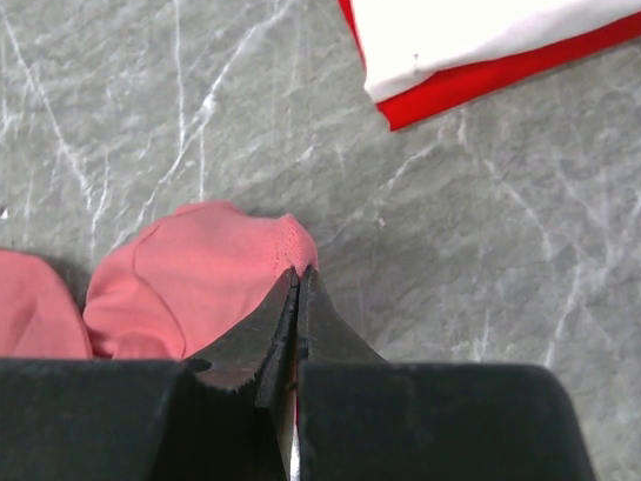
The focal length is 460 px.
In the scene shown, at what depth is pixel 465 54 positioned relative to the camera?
30.2cm

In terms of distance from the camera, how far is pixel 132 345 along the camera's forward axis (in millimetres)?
349

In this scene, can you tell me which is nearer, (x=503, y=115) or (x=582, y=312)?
(x=582, y=312)

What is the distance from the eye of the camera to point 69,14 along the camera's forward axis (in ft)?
1.47

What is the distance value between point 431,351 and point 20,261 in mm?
379

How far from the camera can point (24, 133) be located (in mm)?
448

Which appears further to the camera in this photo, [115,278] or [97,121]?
[97,121]

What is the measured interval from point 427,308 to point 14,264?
1.248 ft

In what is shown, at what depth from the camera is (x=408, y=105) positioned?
1.119ft

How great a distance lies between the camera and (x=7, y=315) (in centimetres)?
43.0

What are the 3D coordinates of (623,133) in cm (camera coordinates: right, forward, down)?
(21.6, 32.5, -7.6)

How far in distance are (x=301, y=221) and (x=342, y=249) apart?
41 millimetres

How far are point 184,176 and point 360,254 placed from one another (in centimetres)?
16.9

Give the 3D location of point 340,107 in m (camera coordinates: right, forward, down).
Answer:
(0.016, 0.375, -0.109)

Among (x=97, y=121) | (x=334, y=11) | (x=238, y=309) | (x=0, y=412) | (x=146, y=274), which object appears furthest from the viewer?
(x=97, y=121)

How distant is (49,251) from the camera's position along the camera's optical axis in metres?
0.43

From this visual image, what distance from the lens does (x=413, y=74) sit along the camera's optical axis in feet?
1.04

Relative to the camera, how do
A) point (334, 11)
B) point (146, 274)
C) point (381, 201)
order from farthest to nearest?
1. point (334, 11)
2. point (381, 201)
3. point (146, 274)

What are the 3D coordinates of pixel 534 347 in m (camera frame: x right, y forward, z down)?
(0.150, 0.325, 0.075)

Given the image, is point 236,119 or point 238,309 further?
point 236,119

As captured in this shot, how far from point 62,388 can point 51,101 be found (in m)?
0.50

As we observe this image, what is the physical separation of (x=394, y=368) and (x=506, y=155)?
343mm

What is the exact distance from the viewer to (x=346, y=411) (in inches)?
1.26
